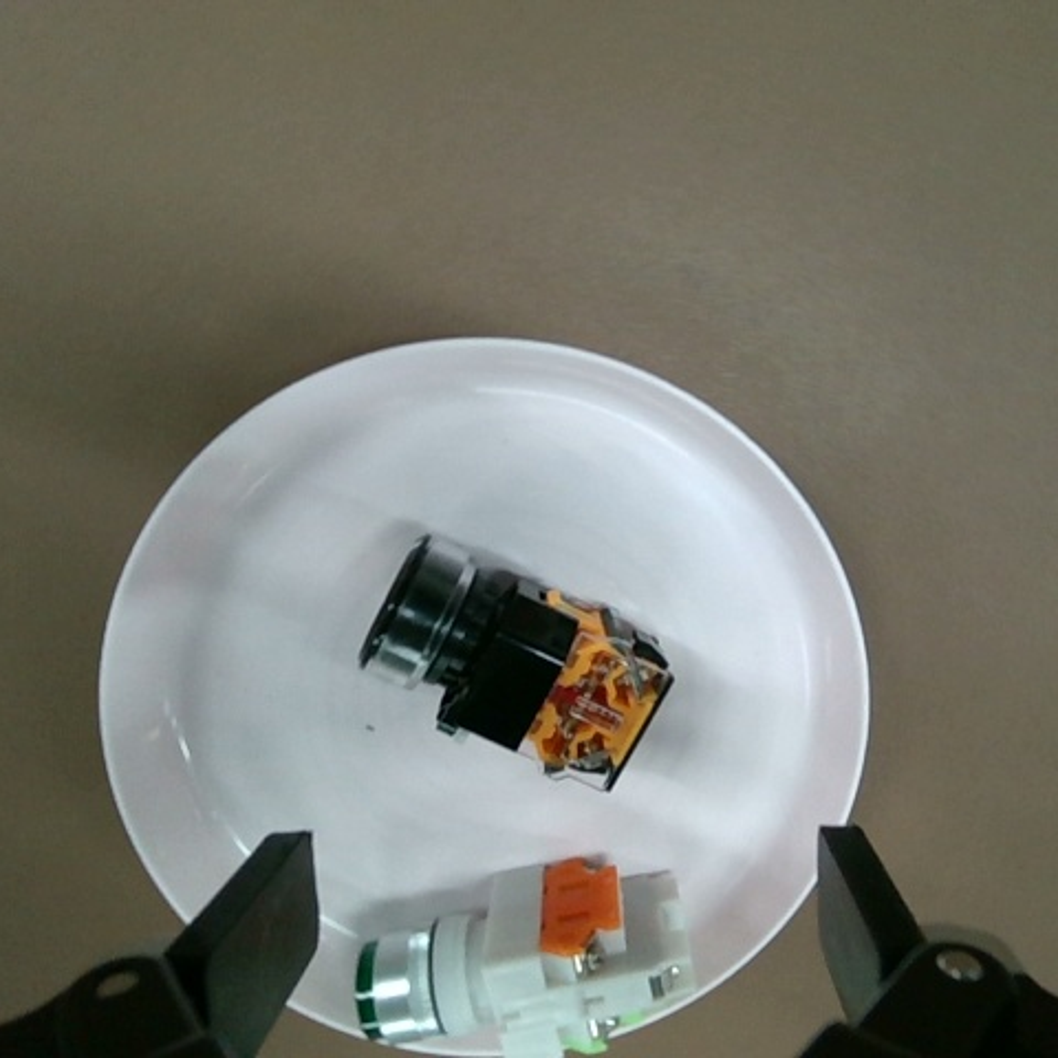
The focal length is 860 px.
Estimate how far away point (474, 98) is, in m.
0.195
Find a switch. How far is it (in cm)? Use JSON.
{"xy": [516, 668], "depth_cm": 19.1}
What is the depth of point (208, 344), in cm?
20.2
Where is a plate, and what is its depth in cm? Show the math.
Position in the image: (263, 596)
Endpoints: (100, 698), (869, 698)
Size in the image = 869 − 100 = 769 px
True size ≈ 18.5 cm
Depth = focal length × true size ÷ size in the image = 860 × 18.5 ÷ 769 = 20.7 cm
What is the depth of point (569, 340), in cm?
20.7
